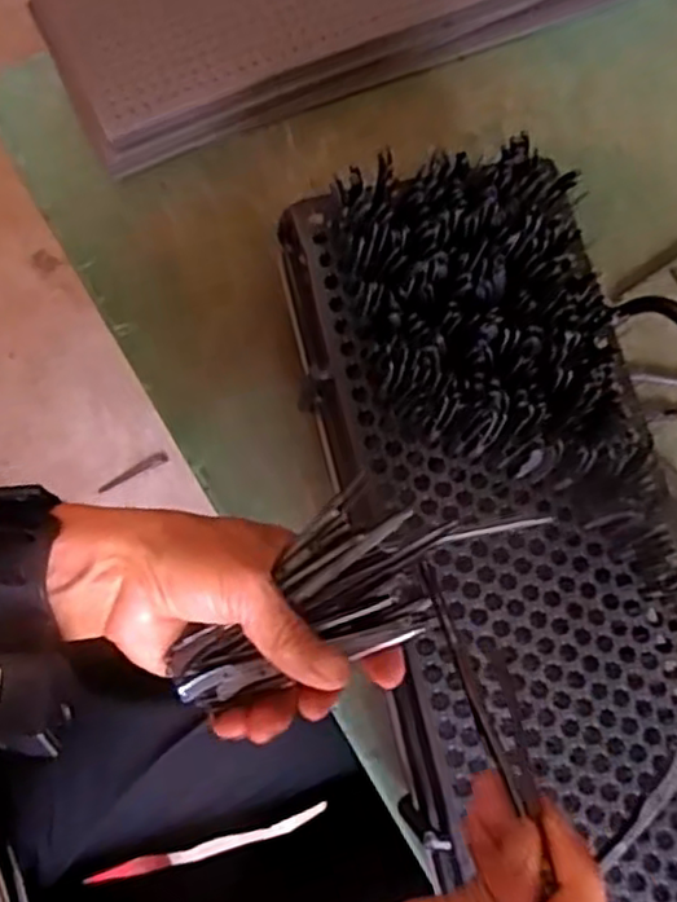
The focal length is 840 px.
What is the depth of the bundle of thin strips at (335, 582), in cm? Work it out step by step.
Endpoints: (168, 676), (546, 516)
Real size ≈ 16.8 cm
Apparent size = sqrt((546 - 168)^2 + (676 - 516)^2) = 410 px
Depth = focal length * real size / apparent size = 840 * 16.8 / 410 = 34.4 cm
